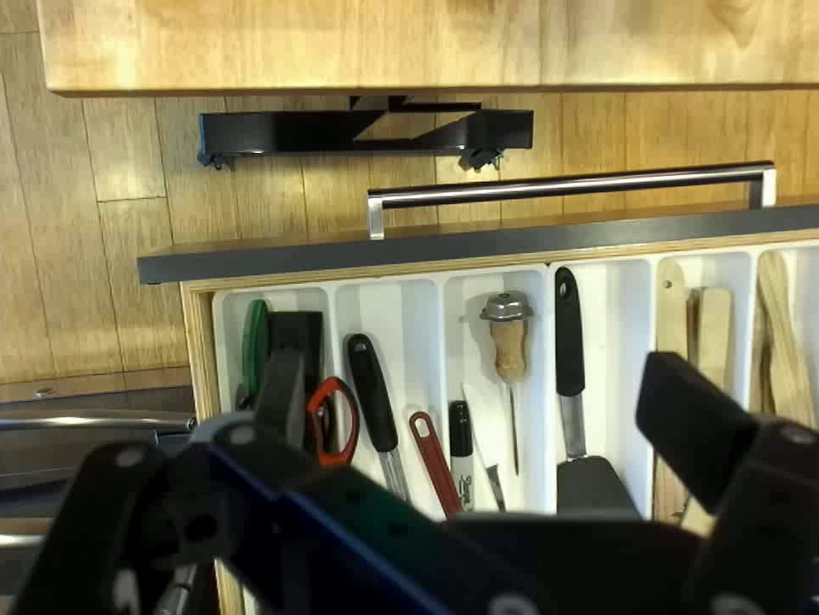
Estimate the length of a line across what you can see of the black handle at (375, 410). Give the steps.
Actual span ≈ 11.2 cm
Edges: (356, 334), (386, 451)
Span in pixels = √((386 - 356)² + (451 - 334)²) = 121 px
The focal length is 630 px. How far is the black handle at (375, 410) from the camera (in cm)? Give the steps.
Depth = focal length · actual span / span in pixels = 630 · 11.2 / 121 = 58.3 cm
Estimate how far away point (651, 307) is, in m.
0.548
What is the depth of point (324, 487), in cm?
9.4
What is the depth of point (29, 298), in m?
1.318
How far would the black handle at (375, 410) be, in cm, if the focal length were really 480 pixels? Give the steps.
Depth = focal length · actual span / span in pixels = 480 · 11.2 / 121 = 44.4 cm
